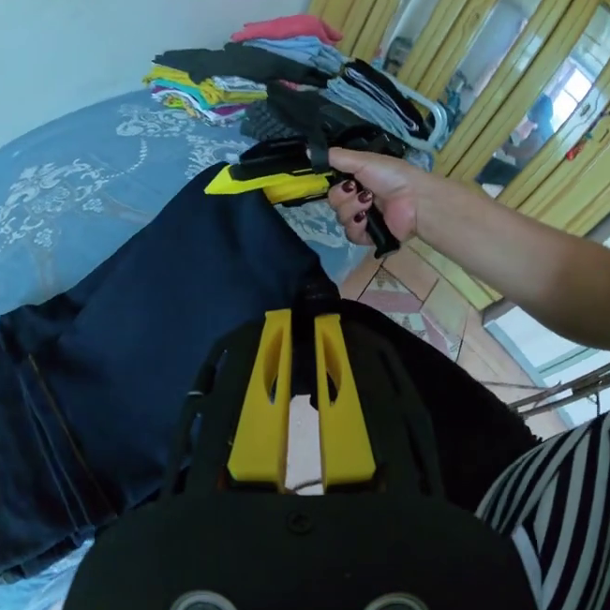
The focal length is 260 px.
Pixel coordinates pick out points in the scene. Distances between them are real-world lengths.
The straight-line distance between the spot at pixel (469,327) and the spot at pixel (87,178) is 106 in.
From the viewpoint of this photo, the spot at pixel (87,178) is 23 in away.
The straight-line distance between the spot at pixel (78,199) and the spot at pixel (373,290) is 69 in.
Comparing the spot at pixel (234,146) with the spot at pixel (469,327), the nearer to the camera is the spot at pixel (234,146).
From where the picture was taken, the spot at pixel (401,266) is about 82 in away.
